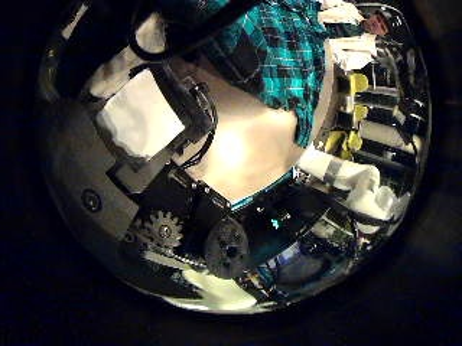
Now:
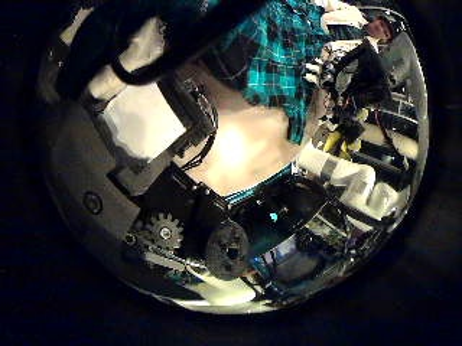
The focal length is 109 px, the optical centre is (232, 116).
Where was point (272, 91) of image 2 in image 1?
moved
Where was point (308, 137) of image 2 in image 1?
[310, 139]
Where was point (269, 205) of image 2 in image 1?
[270, 212]
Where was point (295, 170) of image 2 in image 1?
[296, 175]
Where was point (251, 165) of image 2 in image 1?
[251, 171]
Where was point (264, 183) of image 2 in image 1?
[266, 189]
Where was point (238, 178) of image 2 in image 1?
[237, 186]
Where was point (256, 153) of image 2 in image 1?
[255, 159]
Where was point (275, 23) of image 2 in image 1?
moved
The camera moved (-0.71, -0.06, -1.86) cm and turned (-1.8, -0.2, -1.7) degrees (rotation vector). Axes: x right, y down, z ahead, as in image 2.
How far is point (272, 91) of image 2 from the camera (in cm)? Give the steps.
Match in image 1: it moved, so can't triangulate
Depth ≈ 19.4 cm
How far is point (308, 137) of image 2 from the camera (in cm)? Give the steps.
Match in image 1: (310, 139)
Lens distortion: too large to triangulate
Depth ≈ 29.8 cm
